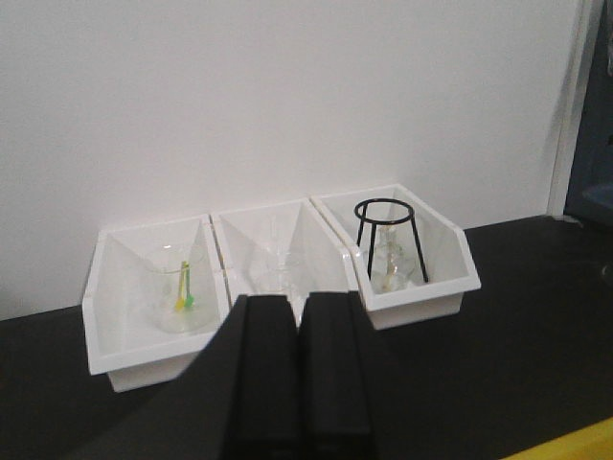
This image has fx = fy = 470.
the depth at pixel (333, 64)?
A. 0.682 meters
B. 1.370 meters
A.
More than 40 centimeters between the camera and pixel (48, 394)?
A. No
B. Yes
B.
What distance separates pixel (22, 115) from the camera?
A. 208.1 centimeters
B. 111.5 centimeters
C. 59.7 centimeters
C.
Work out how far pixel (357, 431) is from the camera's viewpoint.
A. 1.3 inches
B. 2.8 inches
B.
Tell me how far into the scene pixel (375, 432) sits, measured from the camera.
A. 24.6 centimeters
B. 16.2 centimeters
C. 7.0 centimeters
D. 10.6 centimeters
C.
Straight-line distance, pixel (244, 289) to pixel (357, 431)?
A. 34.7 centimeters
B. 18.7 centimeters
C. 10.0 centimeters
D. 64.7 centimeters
D.
